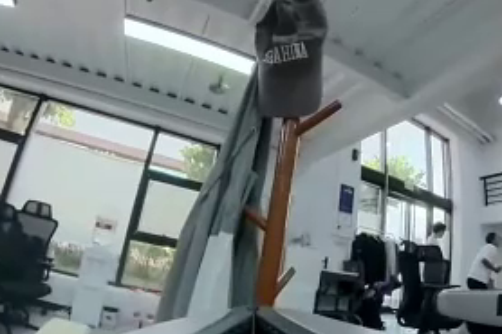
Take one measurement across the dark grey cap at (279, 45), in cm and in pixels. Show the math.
Real size ≈ 12.3 cm
Opposite edges: (255, 45), (324, 45)
Size in pixels = 324 − 255 = 69 px
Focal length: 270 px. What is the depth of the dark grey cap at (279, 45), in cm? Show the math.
Depth = focal length × real size ÷ size in pixels = 270 × 12.3 ÷ 69 = 48.1 cm
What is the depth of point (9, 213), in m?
2.150
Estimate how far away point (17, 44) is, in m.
2.652
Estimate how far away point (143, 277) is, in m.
3.408
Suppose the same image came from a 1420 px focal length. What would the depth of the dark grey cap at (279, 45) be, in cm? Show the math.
Depth = focal length × real size ÷ size in pixels = 1420 × 12.3 ÷ 69 = 253.1 cm
